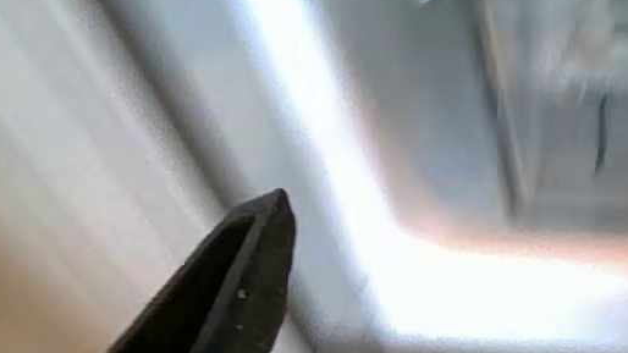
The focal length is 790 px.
### Looking at this photo, what's the depth of point (492, 222) (mm)? Roughly is fine. Don't use digits.
two hundred thirty-nine millimetres

### Looking at this photo, what's the depth of point (428, 50) (mm)? Roughly is fine. Don't use digits.
two hundred nineteen millimetres

### Looking at this photo, what's the depth of point (521, 202) (mm)? Roughly is fine. Don't use digits.
two hundred thirty-six millimetres

### Looking at this photo, what's the depth of point (444, 205) (mm)? Roughly is fine. Don't use digits.
two hundred forty-four millimetres

### Looking at this photo, what's the depth of point (511, 130) (mm)? Roughly is fine. Don't use digits.
two hundred thirty-one millimetres

### How far off is point (428, 50) from point (521, 202) (mm)? Roughly is fine. Don't use digits.
fifty-five millimetres

### What's the spatial distance between point (511, 130) and point (444, 205) (mm)? Roughly is fine. Don't use digits.
thirty-two millimetres

